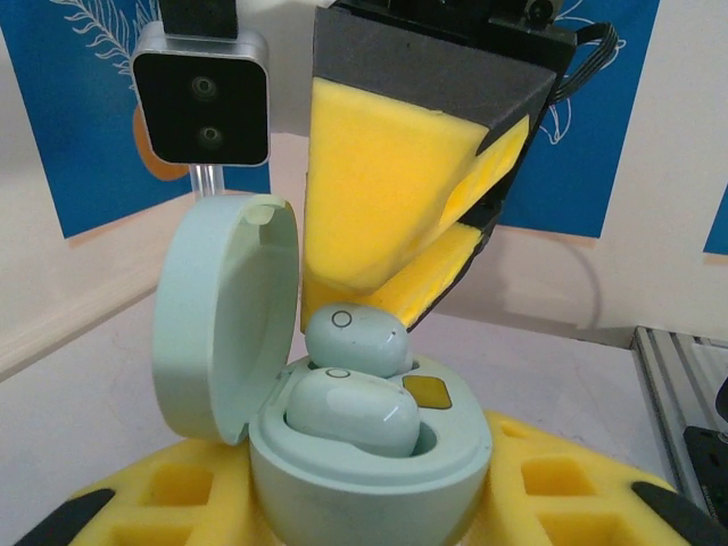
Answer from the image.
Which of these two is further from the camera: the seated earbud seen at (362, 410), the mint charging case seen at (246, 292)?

The mint charging case.

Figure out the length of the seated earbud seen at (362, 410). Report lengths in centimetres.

2.0 centimeters.

